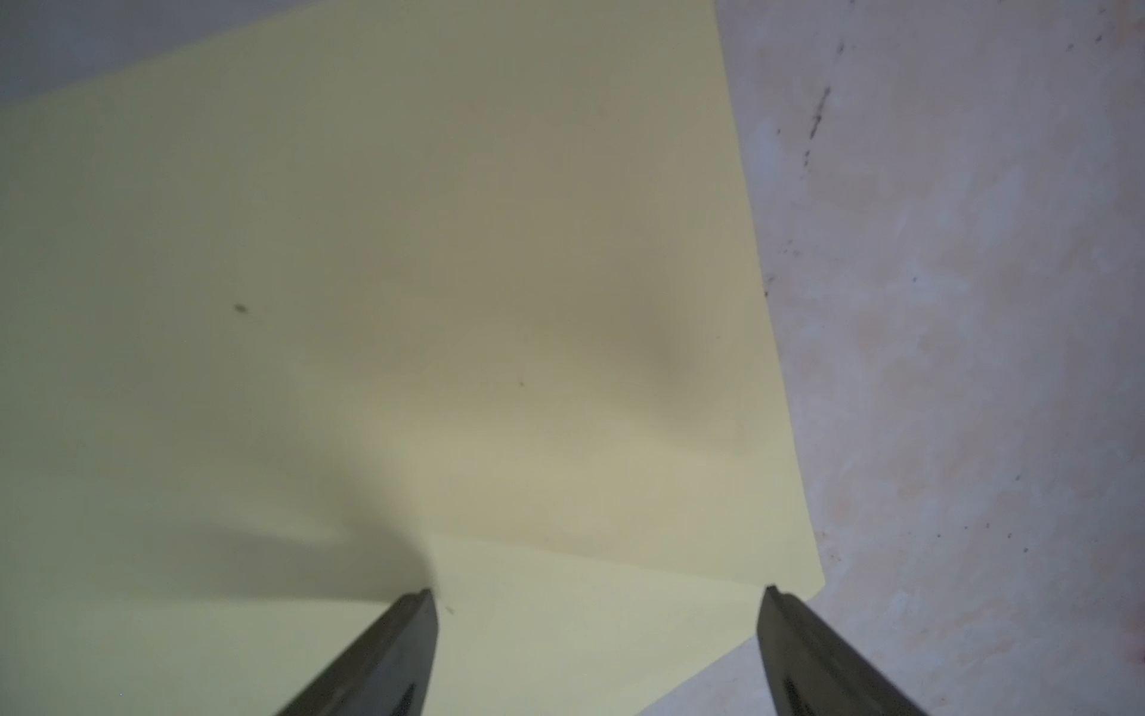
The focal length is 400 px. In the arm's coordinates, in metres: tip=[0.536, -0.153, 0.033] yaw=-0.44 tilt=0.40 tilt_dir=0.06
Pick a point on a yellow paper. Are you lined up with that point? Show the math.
Yellow paper: at (387, 349)
Spot straight below the gripper: (567, 562)
Gap right in the image ~ -0.036 m
Gap up in the image ~ 0.058 m
Image right, in the arm's axes = (cos(yaw), sin(yaw)) = (cos(-0.44), sin(-0.44)) = (0.905, -0.426)
Image up, in the arm's axes = (-sin(yaw), cos(yaw)) = (0.426, 0.905)
Move = gap right * image right + gap up * image up = -0.036 * (0.905, -0.426) + 0.058 * (0.426, 0.905) = (-0.008, 0.068) m
Goal = tip + move = (0.536, -0.153) + (-0.008, 0.068) = (0.528, -0.085) m
Distance to move = sqrt((-0.008)**2 + 0.068**2) = 0.068 m
Lined up (within 0.02 m)? 0.068 >= 0.02, so no
